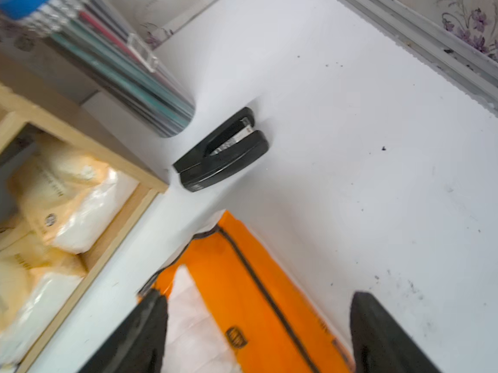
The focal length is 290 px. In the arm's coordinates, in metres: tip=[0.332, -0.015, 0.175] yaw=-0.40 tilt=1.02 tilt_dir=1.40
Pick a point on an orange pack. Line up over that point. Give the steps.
Orange pack: pixel (266, 311)
Where the gripper would land: (311, 314)
Error right in the picture ≈ -0.026 m
Error up in the picture ≈ 0.002 m
Picture right, in the arm's axes = (cos(yaw), sin(yaw)) = (cos(-0.40), sin(-0.40)) = (0.921, -0.389)
Picture up, in the arm's axes = (-sin(yaw), cos(yaw)) = (0.389, 0.921)
Move = error right × picture right + error up × picture up = -0.026 × (0.921, -0.389) + 0.002 × (0.389, 0.921) = (-0.023, 0.012) m
Goal = tip + move = (0.332, -0.015) + (-0.023, 0.012) = (0.309, -0.003) m
Length of the move = √((-0.023)² + 0.012²) = 0.026 m
Lined up already (within 0.02 m)? 0.026 ≥ 0.02, so no
